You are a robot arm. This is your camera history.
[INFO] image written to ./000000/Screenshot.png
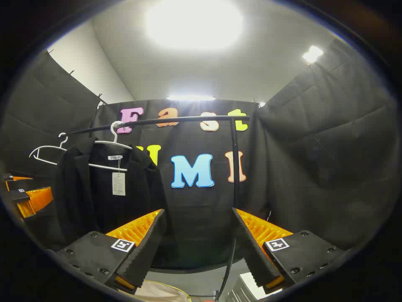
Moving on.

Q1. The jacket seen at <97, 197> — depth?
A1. 34.6 cm.

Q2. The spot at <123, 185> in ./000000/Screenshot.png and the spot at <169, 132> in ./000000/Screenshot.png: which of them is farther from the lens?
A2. The spot at <169, 132> in ./000000/Screenshot.png.

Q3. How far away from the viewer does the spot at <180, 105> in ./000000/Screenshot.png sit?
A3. 132.4 cm.

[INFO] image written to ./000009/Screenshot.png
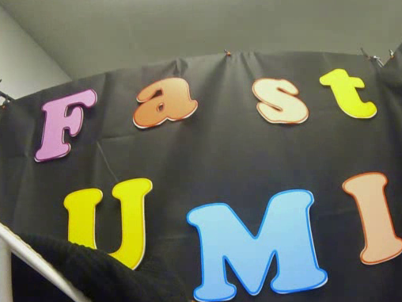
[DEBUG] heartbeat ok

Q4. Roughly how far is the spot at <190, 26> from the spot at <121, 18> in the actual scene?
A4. 63.8 cm.

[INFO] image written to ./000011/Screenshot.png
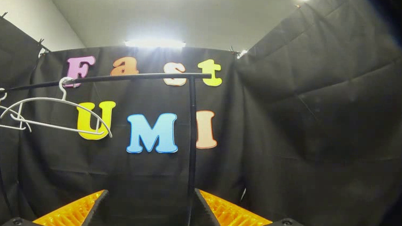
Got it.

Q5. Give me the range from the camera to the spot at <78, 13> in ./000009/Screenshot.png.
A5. 177.7 cm.

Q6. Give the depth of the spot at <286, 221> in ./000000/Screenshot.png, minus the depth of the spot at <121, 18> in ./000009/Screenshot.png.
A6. -128.1 cm.

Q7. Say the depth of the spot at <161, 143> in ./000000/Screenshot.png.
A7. 114.3 cm.

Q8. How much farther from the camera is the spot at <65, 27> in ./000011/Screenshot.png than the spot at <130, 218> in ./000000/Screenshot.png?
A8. 153.6 cm.

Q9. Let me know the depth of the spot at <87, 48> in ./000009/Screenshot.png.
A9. 225.5 cm.

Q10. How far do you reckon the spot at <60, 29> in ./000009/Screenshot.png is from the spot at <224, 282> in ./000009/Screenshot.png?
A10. 260.6 cm.

